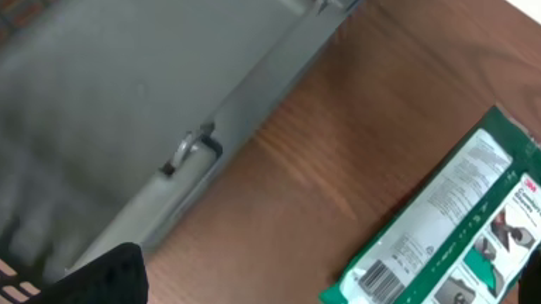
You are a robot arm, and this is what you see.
(1) In the wrist view, how should the gripper be shifted to sit in line with the green packet at (417, 293)? Roughly is fine.
Solution: Right 7 cm / down 27 cm
(2) Distance from the jaw tips to the green packet at (417, 293) along the approach axis? Roughly is fine.
Solution: ~24 cm
